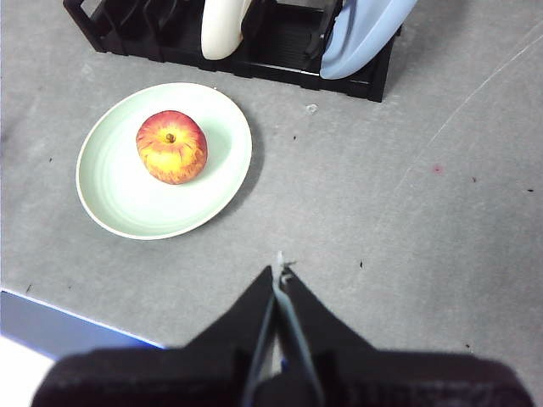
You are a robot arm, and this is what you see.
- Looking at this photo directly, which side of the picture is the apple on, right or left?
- left
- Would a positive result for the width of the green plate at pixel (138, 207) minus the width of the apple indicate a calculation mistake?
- no
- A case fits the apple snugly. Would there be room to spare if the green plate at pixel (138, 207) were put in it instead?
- no
